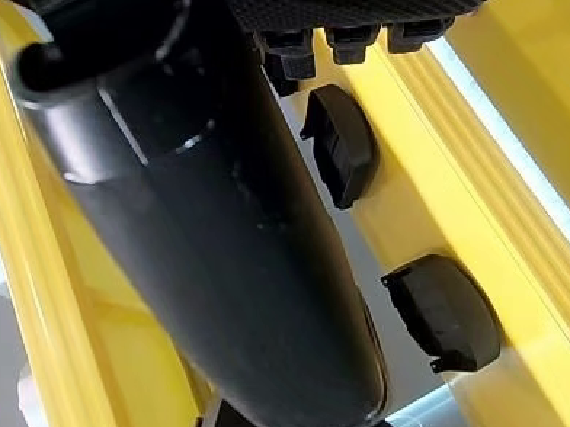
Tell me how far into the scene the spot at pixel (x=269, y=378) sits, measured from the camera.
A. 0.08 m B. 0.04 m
A.
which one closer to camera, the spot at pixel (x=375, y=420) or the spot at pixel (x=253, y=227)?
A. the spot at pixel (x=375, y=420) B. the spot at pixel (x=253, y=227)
B.
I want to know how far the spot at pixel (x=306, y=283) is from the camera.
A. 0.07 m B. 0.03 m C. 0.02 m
A.
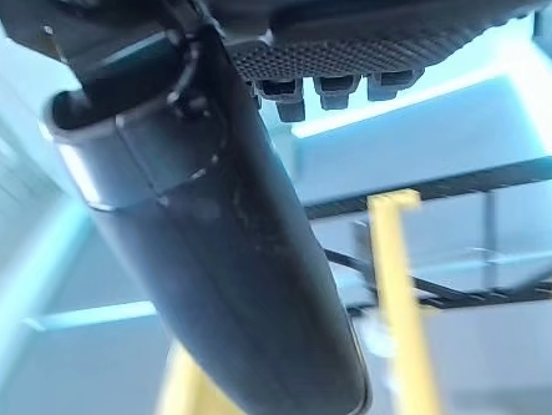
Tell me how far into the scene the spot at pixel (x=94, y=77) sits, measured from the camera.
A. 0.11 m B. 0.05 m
B.
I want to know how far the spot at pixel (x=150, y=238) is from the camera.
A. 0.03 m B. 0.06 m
B.
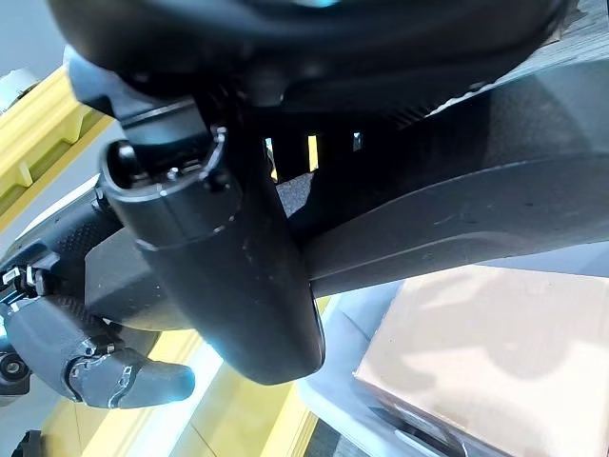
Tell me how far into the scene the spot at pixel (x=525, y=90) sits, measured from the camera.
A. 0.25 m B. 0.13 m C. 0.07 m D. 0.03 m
C.
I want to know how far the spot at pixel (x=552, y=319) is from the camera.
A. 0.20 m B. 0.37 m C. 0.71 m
B.
